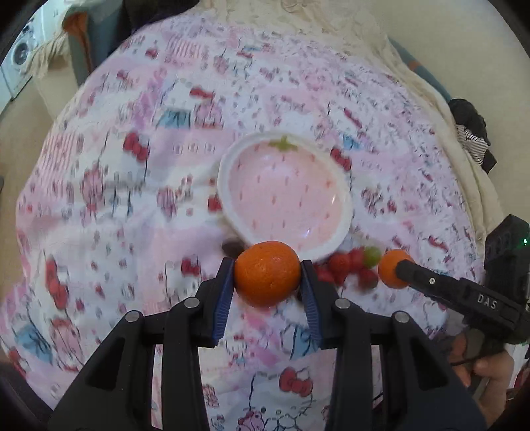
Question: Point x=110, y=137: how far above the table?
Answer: 2 cm

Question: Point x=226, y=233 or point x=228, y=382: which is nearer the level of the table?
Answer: point x=226, y=233

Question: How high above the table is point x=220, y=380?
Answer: 2 cm

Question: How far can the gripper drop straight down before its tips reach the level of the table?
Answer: 9 cm

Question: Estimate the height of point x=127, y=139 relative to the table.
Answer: 2 cm

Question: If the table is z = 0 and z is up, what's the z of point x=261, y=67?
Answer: 0 cm

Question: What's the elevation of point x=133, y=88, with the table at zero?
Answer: 3 cm

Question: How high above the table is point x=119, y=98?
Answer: 3 cm

